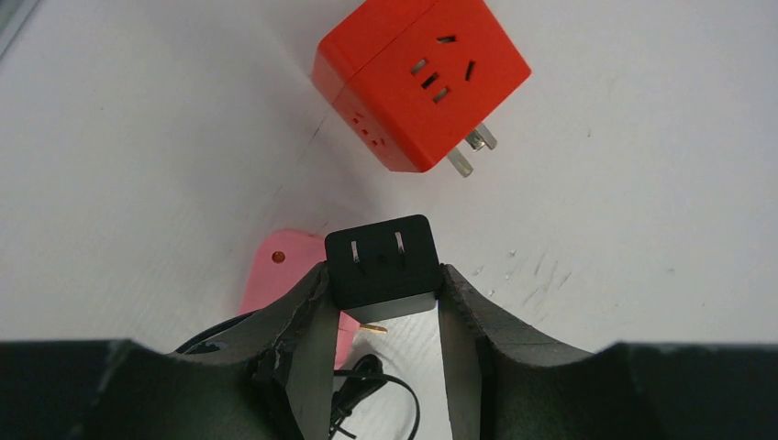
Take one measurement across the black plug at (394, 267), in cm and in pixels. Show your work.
Real span ≈ 3.4 cm
Endpoints: (331, 281), (437, 259)
Apparent span = √((437 - 331)² + (281 - 259)²) = 108 px
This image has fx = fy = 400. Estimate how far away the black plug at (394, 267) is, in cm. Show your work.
Depth = focal length · real span / apparent span = 400 · 3.4 / 108 = 12.6 cm
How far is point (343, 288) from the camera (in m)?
0.125
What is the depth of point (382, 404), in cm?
22.0
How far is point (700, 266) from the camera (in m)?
0.279
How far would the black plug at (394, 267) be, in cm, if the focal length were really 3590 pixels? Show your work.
Depth = focal length · real span / apparent span = 3590 · 3.4 / 108 = 113.0 cm
